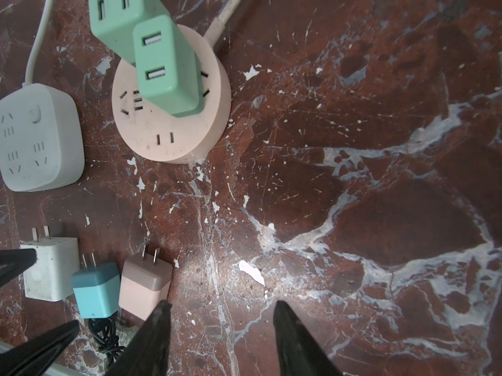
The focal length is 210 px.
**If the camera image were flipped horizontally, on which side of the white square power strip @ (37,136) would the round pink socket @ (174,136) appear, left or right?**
left

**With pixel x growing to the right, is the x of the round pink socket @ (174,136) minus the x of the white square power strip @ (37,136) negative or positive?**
positive

